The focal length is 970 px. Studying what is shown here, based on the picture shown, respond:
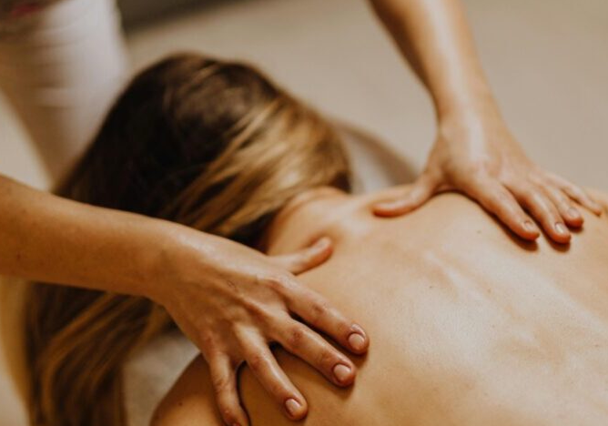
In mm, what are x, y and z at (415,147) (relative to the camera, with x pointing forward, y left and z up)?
(2335, -269, 157)

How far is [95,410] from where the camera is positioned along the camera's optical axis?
4.51 feet

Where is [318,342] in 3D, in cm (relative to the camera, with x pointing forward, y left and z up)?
(97, -1, -13)

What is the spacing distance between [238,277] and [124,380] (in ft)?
1.22

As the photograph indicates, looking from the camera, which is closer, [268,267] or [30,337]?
[268,267]

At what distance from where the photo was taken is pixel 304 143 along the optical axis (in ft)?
4.22

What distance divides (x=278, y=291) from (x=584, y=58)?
1829 millimetres

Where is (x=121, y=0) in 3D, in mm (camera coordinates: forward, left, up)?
(2807, 534, 622)

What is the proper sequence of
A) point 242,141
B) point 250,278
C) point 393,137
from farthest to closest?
point 393,137
point 242,141
point 250,278

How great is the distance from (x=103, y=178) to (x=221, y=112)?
0.61 feet

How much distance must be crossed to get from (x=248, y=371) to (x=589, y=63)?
72.4 inches

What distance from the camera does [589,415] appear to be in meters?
0.88

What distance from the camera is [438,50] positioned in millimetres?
1329

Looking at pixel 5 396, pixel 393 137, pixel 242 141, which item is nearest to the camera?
pixel 242 141

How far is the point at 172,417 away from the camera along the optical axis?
1.05 meters

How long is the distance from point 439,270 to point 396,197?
0.19 meters

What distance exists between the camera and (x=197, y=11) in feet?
9.65

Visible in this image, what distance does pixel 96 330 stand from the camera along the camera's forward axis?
131 centimetres

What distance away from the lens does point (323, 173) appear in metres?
1.29

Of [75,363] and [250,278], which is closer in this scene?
[250,278]

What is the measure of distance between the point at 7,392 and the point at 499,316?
45.7 inches

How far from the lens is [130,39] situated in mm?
2826

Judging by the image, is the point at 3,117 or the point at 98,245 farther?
the point at 3,117
